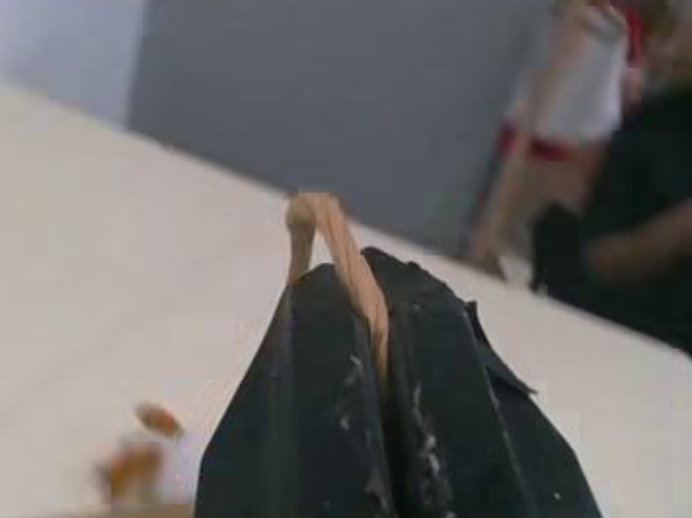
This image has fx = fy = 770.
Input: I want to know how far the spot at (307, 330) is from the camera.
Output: 7.3 centimeters
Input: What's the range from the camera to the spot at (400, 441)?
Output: 6.5 centimeters
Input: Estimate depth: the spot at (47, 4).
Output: 80.6 centimeters
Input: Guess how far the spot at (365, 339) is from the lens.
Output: 7.3 centimeters
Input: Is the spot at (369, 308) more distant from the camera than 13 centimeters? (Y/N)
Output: N
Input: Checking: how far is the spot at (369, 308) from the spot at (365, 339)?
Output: 0.5 centimeters
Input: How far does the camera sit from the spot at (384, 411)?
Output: 6.9 centimeters
